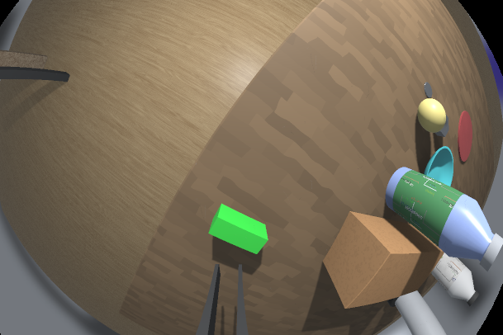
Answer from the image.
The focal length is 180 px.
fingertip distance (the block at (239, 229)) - 0.040 meters
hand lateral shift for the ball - Right by 0.222 meters
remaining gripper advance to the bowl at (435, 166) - 0.059 meters
